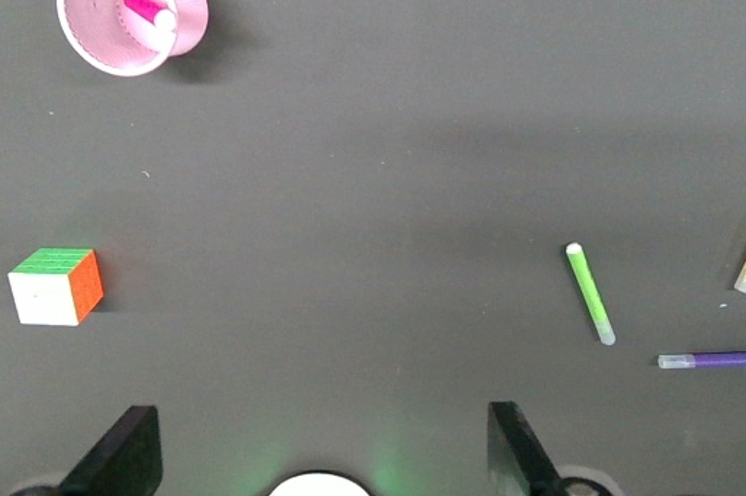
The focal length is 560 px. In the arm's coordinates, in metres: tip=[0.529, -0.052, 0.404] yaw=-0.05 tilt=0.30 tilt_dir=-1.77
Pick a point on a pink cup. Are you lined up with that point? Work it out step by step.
Pink cup: pixel (170, 42)
Spot straight below the gripper: (368, 136)
Gap right in the picture ≈ -0.147 m
Gap up in the picture ≈ 0.094 m
Picture right, in the arm's axes = (cos(yaw), sin(yaw)) = (cos(-0.05), sin(-0.05)) = (0.999, -0.050)
Picture up, in the arm's axes = (-sin(yaw), cos(yaw)) = (0.050, 0.999)
Move = gap right * picture right + gap up * picture up = -0.147 * (0.999, -0.050) + 0.094 * (0.050, 0.999) = (-0.142, 0.101) m
New position = tip + move = (0.529, -0.052) + (-0.142, 0.101) = (0.387, 0.049) m
Distance to move = sqrt((-0.142)^2 + 0.101^2) = 0.174 m
Lined up (within 0.02 m)? 0.174 >= 0.02, so no
